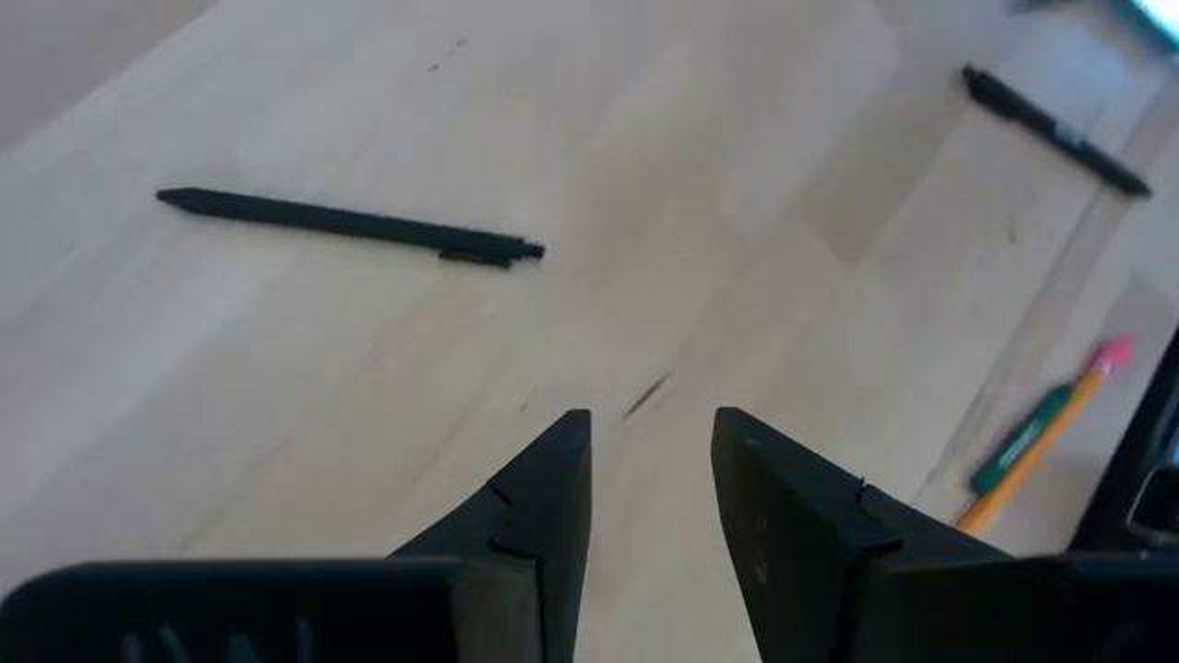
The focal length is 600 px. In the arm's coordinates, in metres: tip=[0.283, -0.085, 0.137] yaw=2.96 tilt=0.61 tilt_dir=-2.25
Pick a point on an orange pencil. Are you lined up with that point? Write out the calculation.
Orange pencil: at (1115, 350)
Spot straight below the gripper: (511, 442)
Offset right in the picture ≈ 0.338 m
Offset up in the picture ≈ 0.051 m
Picture right, in the arm's axes = (cos(yaw), sin(yaw)) = (cos(2.96), sin(2.96)) = (-0.984, 0.181)
Picture up, in the arm's axes = (-sin(yaw), cos(yaw)) = (-0.181, -0.984)
Move = offset right * picture right + offset up * picture up = 0.338 * (-0.984, 0.181) + 0.051 * (-0.181, -0.984) = (-0.342, 0.011) m
Target = tip + move = (0.283, -0.085) + (-0.342, 0.011) = (-0.059, -0.074) m
Length of the move = sqrt((-0.342)^2 + 0.011^2) = 0.342 m
Lined up (within 0.02 m)? 0.342 >= 0.02, so no
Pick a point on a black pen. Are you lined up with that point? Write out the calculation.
Black pen: at (1001, 100)
Spot straight below the gripper: (511, 442)
Offset right in the picture ≈ 0.270 m
Offset up in the picture ≈ 0.191 m
Picture right, in the arm's axes = (cos(yaw), sin(yaw)) = (cos(2.96), sin(2.96)) = (-0.984, 0.181)
Picture up, in the arm's axes = (-sin(yaw), cos(yaw)) = (-0.181, -0.984)
Move = offset right * picture right + offset up * picture up = 0.270 * (-0.984, 0.181) + 0.191 * (-0.181, -0.984) = (-0.300, -0.139) m
Target = tip + move = (0.283, -0.085) + (-0.300, -0.139) = (-0.017, -0.224) m
Length of the move = sqrt((-0.300)^2 + (-0.139)^2) = 0.331 m
Lined up (within 0.02 m)? 0.331 >= 0.02, so no
